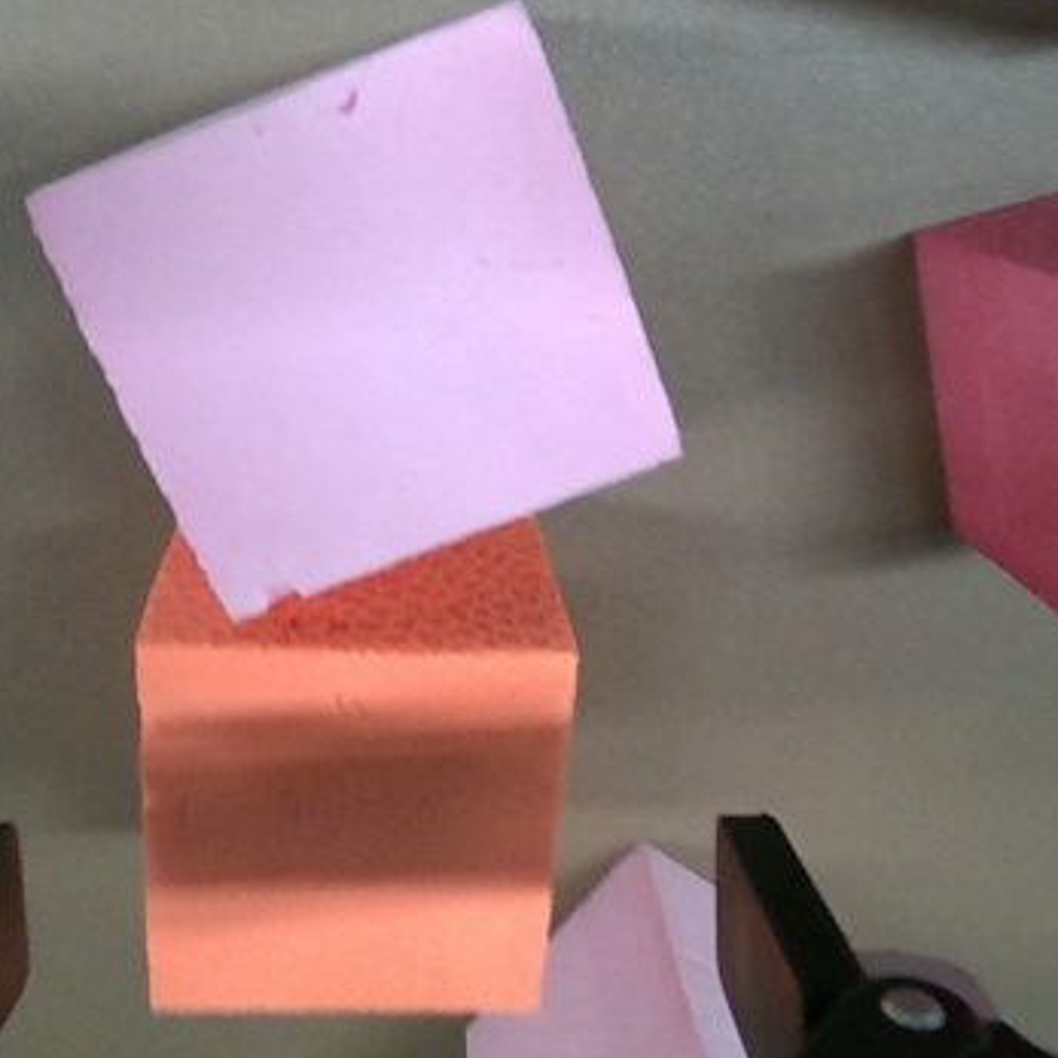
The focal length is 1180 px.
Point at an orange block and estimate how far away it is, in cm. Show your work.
Position in the image: (358, 748)
Opposite edges: (144, 766), (562, 766)
Apparent size = 562 - 144 = 418 px
Actual size: about 5.6 cm
Depth = focal length * actual size / apparent size = 1180 * 5.6 / 418 = 15.8 cm
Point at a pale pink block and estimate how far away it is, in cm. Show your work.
Position in the image: (352, 294)
Opposite edges: (124, 410), (605, 225)
Apparent size = sqrt((605 - 124)^2 + (410 - 225)^2) = 515 px
Actual size: about 6.2 cm
Depth = focal length * actual size / apparent size = 1180 * 6.2 / 515 = 14.2 cm
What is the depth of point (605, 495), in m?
0.214
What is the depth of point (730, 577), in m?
0.221
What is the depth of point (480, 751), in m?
0.160
